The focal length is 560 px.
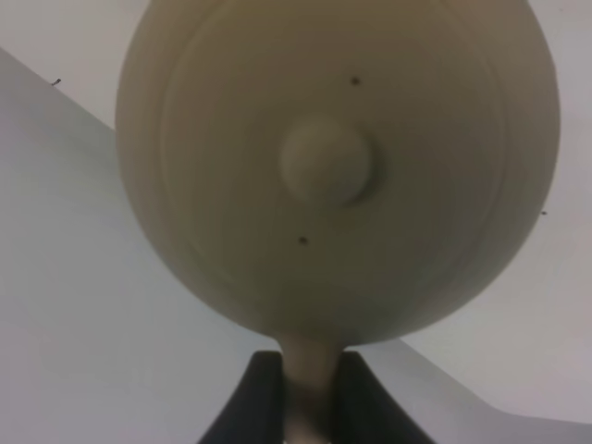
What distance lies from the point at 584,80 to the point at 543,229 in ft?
0.283

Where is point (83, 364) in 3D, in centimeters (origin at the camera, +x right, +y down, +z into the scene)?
(-12.7, 8.7, 34.2)

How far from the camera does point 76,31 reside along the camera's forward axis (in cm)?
25.7

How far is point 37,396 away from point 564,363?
0.328 metres

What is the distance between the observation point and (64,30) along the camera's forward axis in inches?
10.18

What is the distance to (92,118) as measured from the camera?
0.313 m

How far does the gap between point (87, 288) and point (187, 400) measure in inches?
3.81

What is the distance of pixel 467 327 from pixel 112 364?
0.225m

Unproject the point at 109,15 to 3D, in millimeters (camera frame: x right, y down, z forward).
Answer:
(-78, -87, 240)

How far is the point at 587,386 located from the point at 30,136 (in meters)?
0.387

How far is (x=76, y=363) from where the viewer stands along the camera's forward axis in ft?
1.118

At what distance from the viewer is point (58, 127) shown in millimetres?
320

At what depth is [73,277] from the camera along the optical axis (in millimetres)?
337

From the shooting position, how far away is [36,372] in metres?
0.334

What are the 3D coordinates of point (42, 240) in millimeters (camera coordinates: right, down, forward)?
(-146, 12, 328)

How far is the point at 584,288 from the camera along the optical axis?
30.1 cm

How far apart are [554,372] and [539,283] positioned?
10.5 centimetres

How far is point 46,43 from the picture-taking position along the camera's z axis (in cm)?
27.0
